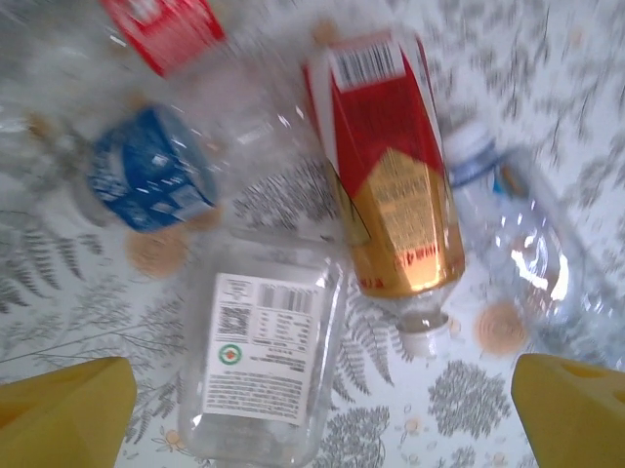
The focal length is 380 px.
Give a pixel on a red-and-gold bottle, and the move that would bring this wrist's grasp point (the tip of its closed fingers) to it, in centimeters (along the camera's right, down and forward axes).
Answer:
(391, 185), offset (3.7, -5.9, 10.1)

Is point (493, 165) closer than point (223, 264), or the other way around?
point (493, 165)

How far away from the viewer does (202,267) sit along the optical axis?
26.2 centimetres

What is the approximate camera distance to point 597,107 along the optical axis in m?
0.256

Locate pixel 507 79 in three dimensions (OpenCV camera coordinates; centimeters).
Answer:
(12.9, -10.4, 25.3)

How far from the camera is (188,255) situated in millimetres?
261

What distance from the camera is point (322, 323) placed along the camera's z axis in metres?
0.267

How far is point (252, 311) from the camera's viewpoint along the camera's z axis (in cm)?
21.4

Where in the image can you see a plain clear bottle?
(522,253)

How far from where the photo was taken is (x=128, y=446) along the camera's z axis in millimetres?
274

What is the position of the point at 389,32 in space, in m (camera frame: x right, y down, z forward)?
(0.036, -0.100, 0.188)

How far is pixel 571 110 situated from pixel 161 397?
1.144 ft

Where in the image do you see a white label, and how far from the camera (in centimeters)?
(264, 366), 21.8 centimeters

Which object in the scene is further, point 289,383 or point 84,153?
point 84,153

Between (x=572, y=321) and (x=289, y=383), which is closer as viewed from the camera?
(x=289, y=383)

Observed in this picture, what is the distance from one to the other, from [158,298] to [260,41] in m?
0.187

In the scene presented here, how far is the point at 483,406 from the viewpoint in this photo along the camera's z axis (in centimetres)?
27.6

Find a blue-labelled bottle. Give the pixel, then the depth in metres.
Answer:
(146, 175), 0.195 metres

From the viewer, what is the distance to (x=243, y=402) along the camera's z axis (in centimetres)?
22.0

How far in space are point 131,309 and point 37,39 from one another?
18.8 cm

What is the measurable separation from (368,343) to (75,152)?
9.42 inches
